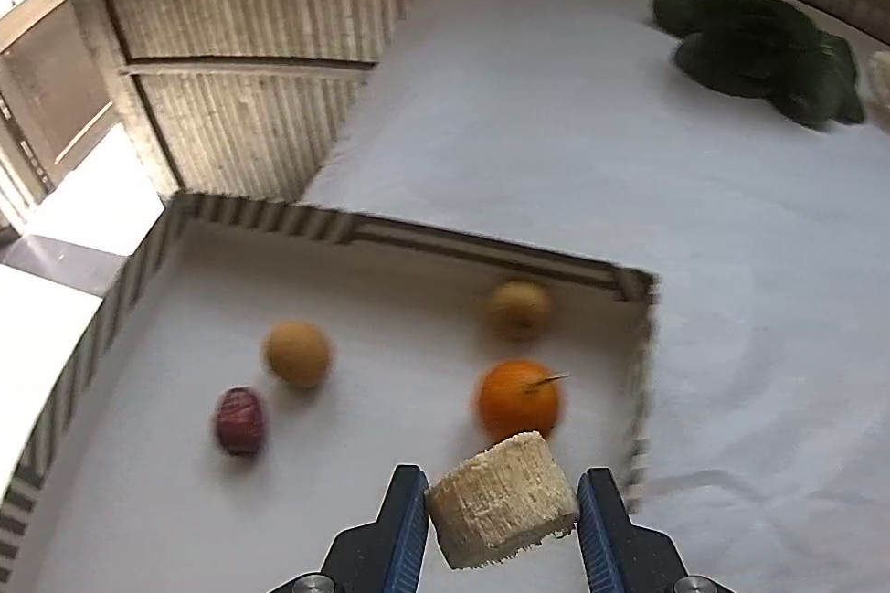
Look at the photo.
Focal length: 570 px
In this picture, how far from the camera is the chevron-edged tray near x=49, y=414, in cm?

17.2 cm.

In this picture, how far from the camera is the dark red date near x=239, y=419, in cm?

19.4 cm.

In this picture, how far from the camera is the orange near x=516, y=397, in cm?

19.0 cm.

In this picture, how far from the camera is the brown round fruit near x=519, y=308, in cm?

21.9 cm.

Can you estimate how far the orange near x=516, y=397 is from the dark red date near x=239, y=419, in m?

0.104 m.

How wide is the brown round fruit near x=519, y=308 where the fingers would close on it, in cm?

2.6 cm.

